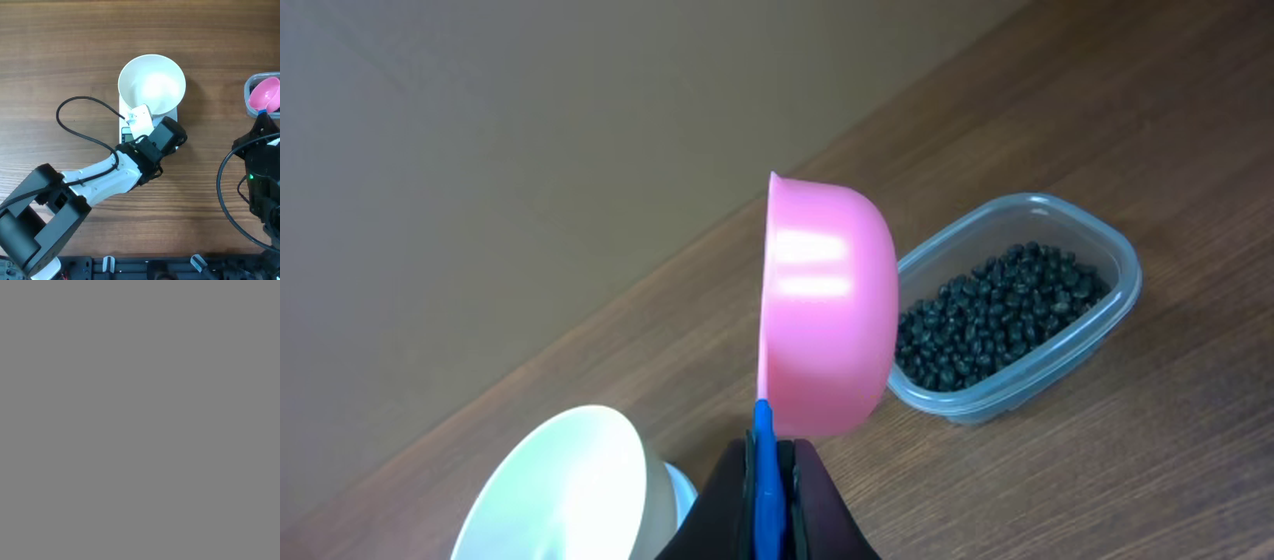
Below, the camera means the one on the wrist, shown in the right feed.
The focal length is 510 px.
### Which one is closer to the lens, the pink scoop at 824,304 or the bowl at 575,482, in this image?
pink scoop

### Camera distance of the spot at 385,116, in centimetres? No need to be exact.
44

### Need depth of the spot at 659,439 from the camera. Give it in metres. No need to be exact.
0.46

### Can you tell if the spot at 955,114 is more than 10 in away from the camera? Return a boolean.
true

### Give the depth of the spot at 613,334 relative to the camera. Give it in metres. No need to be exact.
0.59

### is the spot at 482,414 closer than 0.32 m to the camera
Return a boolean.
false

